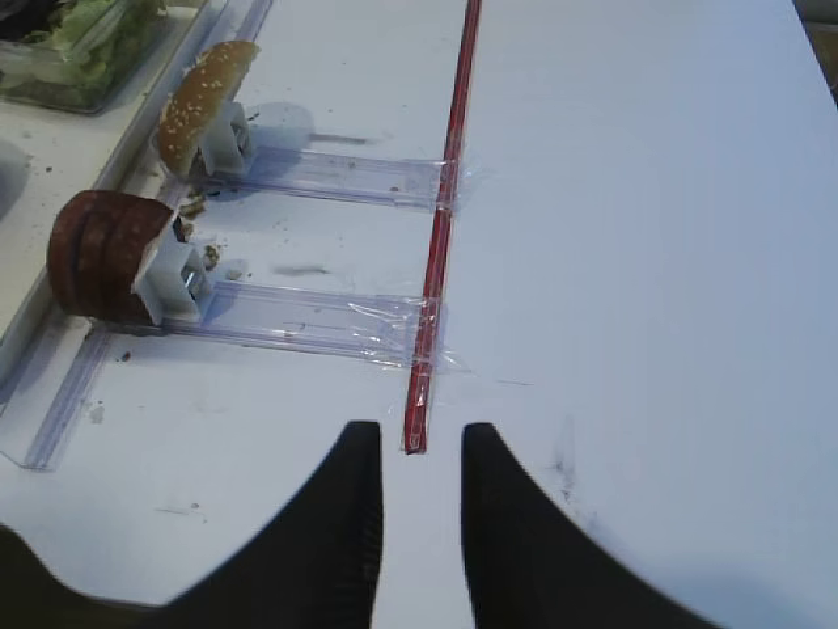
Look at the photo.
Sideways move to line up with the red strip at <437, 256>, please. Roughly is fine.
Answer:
1 centimetre right.
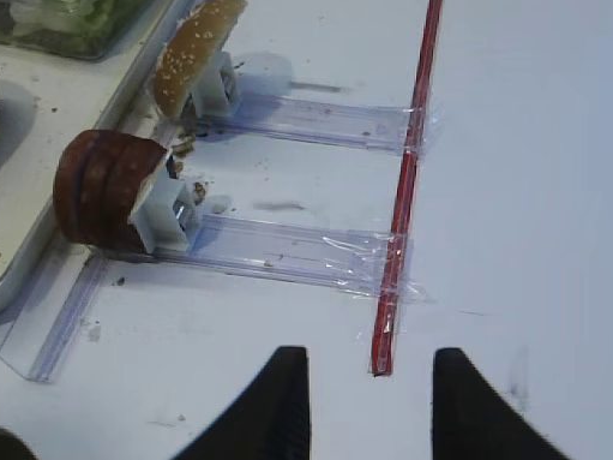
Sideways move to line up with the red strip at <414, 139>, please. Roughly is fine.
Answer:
3 centimetres right.
